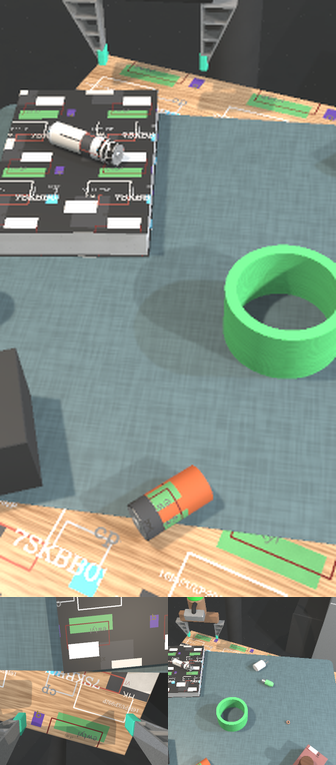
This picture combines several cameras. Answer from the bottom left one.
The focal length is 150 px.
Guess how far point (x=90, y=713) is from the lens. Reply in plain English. Around 0.181 m.
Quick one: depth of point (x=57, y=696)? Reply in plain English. Roughly 0.173 m.
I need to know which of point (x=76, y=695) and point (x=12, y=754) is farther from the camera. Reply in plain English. That's point (x=12, y=754).
